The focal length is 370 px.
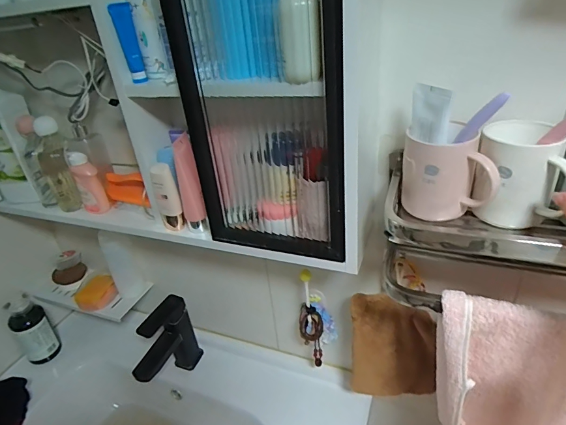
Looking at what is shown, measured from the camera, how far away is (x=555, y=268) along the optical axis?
0.400m

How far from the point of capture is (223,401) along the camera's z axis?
78.4 cm

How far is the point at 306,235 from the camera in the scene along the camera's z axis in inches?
19.71

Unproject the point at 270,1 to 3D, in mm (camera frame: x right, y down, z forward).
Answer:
(-12, -214, 371)

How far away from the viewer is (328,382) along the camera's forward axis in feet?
2.483

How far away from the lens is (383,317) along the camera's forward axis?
0.596 m

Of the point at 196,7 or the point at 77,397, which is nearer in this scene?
the point at 196,7

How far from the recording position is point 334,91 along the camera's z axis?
381 mm

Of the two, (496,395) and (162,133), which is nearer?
(496,395)

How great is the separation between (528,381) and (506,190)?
0.699ft

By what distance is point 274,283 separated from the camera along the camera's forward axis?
0.734 metres

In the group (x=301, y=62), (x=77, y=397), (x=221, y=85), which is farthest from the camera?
(x=77, y=397)

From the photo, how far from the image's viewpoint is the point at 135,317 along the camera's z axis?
0.871 meters

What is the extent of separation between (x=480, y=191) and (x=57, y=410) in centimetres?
86.3

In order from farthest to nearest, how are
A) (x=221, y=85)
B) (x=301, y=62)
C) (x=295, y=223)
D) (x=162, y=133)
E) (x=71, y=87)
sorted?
1. (x=71, y=87)
2. (x=162, y=133)
3. (x=295, y=223)
4. (x=221, y=85)
5. (x=301, y=62)

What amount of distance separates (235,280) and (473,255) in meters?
0.608

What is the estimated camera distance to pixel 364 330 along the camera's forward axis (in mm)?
616

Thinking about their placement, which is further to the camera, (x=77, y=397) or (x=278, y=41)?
(x=77, y=397)

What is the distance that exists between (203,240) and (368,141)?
285 mm

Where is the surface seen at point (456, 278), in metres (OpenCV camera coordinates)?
(0.261, 0.099, 0.573)

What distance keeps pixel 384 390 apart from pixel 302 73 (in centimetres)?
56.1

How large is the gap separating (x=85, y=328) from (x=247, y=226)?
60.8cm

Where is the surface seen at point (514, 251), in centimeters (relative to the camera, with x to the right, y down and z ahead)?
(25.0, 4.2, 41.3)
